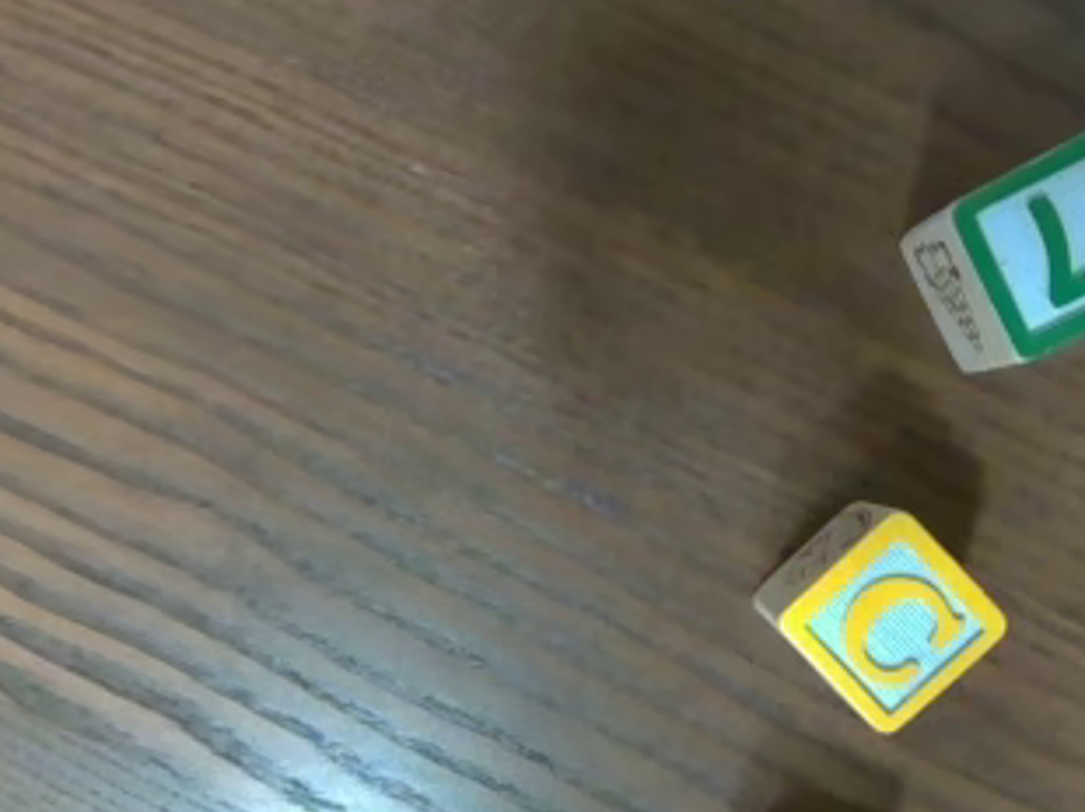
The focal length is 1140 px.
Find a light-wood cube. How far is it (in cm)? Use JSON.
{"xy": [1037, 260], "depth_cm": 19.0}
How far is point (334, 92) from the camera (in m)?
0.22
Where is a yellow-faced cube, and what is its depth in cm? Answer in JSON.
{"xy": [873, 600], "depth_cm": 19.8}
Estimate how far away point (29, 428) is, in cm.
23.4
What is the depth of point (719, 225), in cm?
22.1
